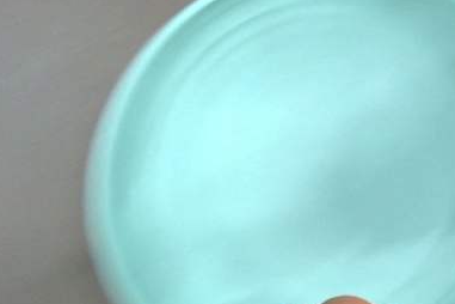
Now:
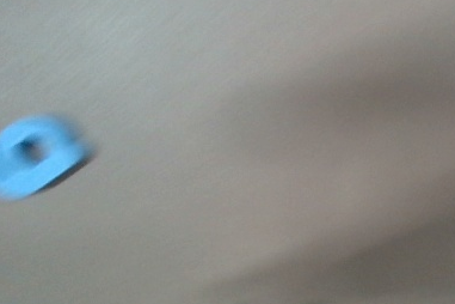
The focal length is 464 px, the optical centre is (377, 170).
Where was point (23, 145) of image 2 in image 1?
out of view
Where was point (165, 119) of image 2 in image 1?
out of view
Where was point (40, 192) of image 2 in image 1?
out of view
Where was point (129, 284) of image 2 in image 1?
out of view
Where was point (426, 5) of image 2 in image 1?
out of view
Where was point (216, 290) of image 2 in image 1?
out of view
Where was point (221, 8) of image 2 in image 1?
out of view
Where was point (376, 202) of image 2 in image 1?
out of view
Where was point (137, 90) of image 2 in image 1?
out of view
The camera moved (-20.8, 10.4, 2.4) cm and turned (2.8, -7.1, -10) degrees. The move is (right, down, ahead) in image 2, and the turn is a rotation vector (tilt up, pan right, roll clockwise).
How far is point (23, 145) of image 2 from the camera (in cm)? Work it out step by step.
Match in image 1: out of view, so can't triangulate
Estimated depth: about 17.0 cm
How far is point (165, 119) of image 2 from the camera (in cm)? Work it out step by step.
Match in image 1: out of view, so can't triangulate
Estimated depth: about 18.2 cm
